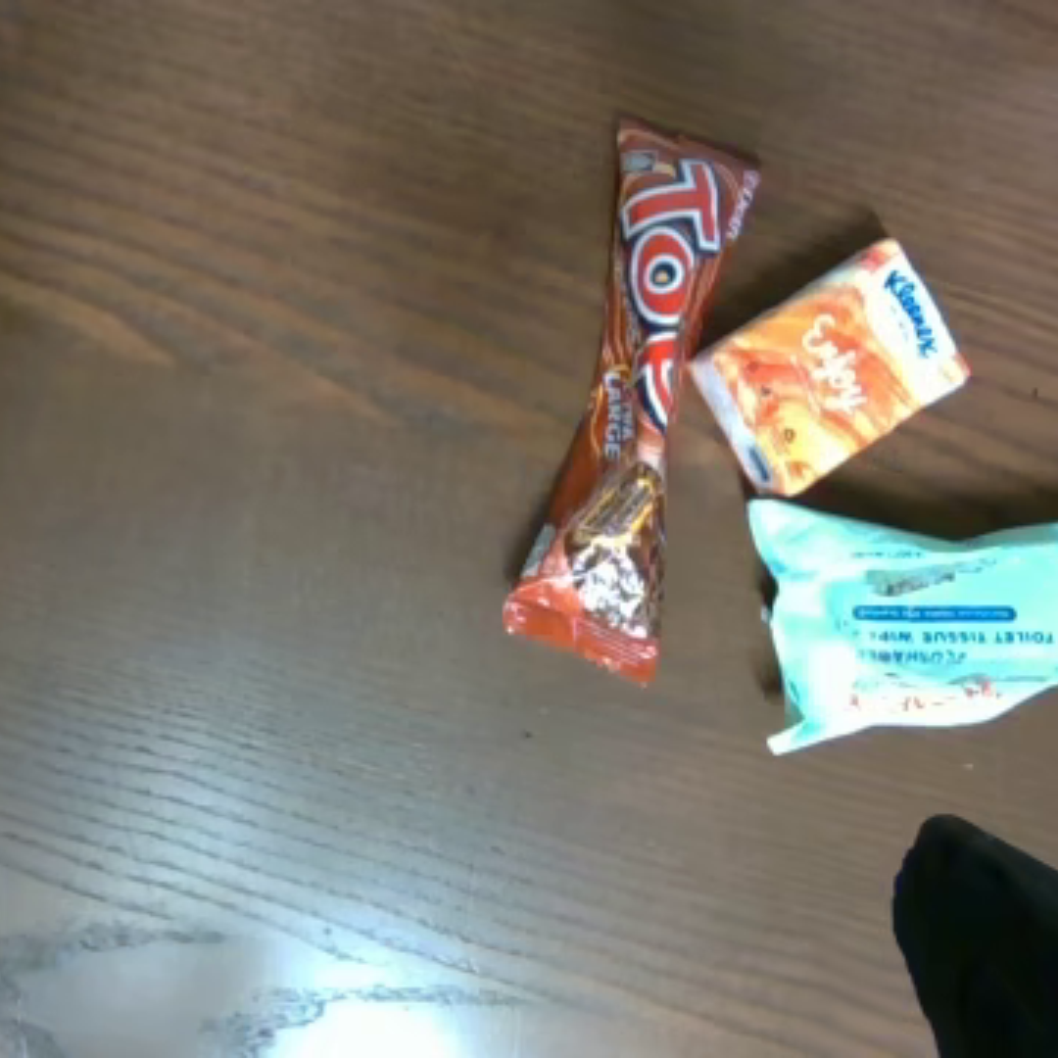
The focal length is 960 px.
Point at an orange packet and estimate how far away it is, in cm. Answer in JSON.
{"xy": [815, 380], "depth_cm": 29.8}
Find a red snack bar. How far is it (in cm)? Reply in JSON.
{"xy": [586, 598], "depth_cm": 30.0}
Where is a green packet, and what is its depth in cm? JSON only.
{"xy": [933, 627], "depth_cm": 28.9}
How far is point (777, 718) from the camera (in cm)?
32.9
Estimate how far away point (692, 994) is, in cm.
32.9
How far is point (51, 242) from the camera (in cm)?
31.6
